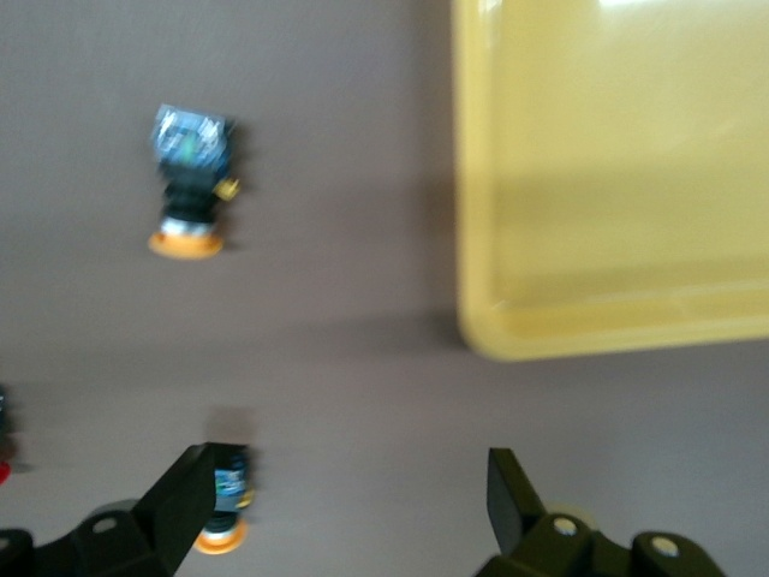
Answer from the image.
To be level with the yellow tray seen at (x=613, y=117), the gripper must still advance 127 millimetres.
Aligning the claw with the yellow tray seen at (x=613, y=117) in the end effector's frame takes 146 millimetres to the right and 149 millimetres up.
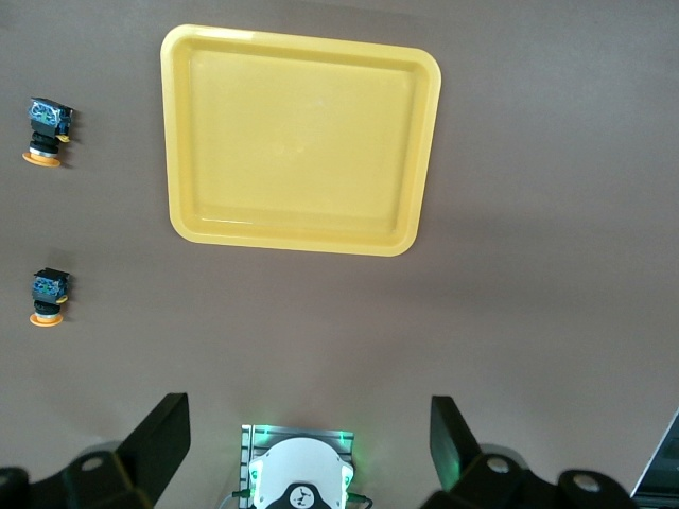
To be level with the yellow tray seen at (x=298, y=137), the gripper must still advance 398 millimetres.
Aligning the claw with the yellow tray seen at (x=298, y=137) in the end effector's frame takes 43 millimetres to the left and 171 millimetres up.
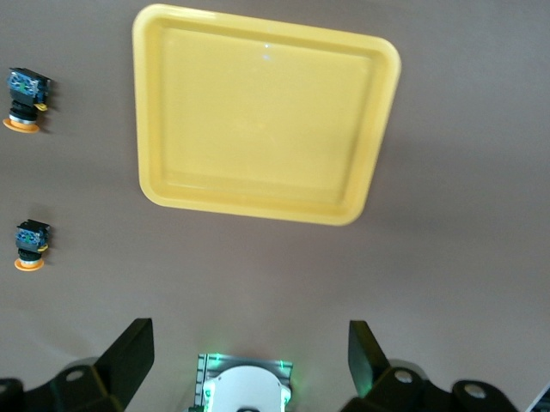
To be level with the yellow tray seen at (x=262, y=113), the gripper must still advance 327 millimetres.
